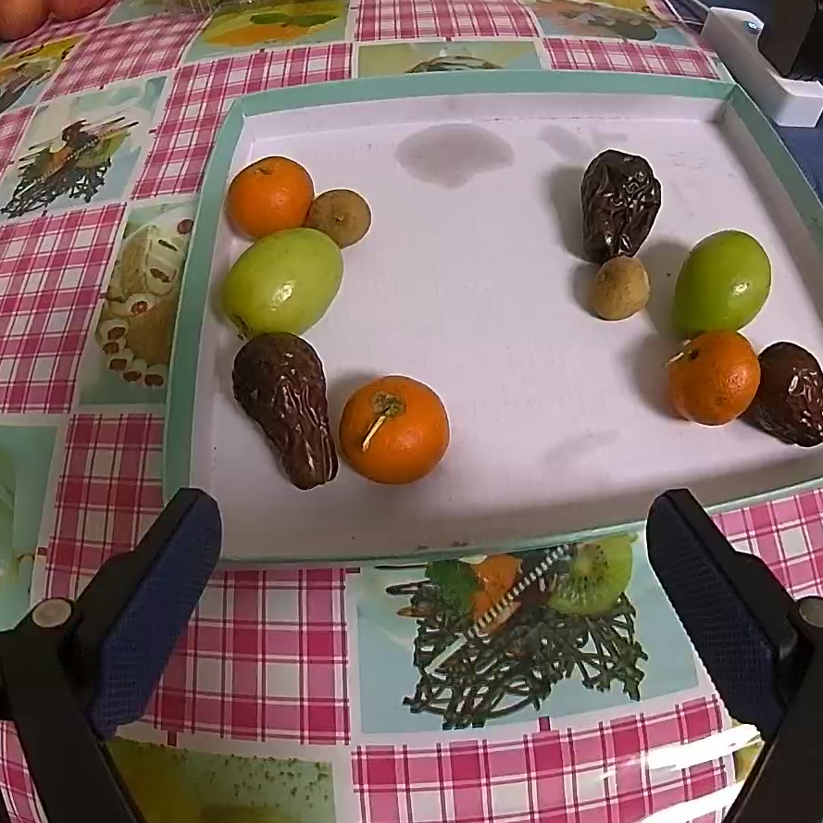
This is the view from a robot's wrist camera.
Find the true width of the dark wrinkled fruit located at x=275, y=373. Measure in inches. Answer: Close to 1.0 in.
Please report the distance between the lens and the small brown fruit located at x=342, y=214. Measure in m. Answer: 0.228 m, roughly.
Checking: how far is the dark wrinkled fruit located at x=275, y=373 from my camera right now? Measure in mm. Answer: Close to 181 mm.
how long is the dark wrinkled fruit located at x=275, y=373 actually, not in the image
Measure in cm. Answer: Around 5.2 cm long.
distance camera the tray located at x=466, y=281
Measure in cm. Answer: It's roughly 23.4 cm from the lens.
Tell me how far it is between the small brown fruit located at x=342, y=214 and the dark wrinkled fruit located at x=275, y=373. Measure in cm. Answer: 7.9 cm
